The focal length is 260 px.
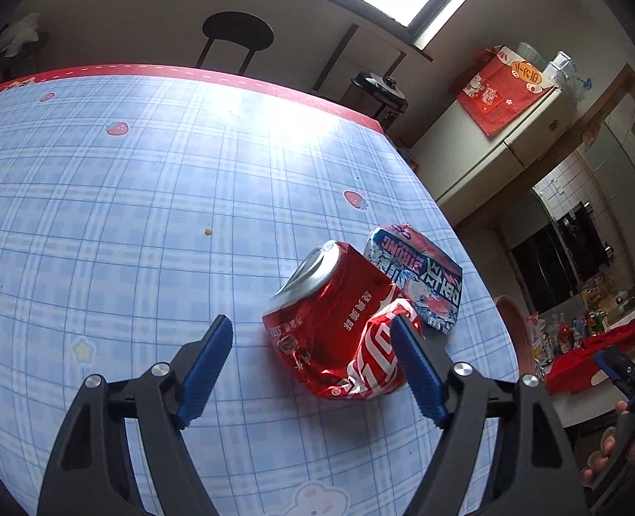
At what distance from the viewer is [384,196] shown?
307 mm

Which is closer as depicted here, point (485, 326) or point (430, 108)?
point (485, 326)

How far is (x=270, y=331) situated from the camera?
142 mm

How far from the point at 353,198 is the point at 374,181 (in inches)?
2.41

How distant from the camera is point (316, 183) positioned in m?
0.258

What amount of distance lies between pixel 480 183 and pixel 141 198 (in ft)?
5.344

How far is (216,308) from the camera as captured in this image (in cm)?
15.5

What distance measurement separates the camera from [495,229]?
8.845ft

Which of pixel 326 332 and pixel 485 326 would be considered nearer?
pixel 326 332

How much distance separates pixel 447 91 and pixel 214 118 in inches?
66.88

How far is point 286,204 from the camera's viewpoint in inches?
8.87

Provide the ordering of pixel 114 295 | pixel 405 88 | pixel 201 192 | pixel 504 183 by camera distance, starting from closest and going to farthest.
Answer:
pixel 114 295
pixel 201 192
pixel 405 88
pixel 504 183

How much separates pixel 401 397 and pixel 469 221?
192.8 centimetres

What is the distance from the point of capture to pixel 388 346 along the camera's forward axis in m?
0.145

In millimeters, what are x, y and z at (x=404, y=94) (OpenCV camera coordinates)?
(534, -992, 1267)

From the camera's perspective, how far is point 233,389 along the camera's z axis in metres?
0.135

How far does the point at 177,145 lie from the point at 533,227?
3389mm

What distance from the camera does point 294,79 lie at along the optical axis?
3.465 feet

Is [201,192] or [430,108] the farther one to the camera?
[430,108]

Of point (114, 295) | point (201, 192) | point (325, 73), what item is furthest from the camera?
point (325, 73)

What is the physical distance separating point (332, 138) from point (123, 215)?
0.888 ft

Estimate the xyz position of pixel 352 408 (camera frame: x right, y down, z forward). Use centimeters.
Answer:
(2.6, 10.8, 16.1)

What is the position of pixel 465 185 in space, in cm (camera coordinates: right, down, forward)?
(86.0, -41.5, 126.4)
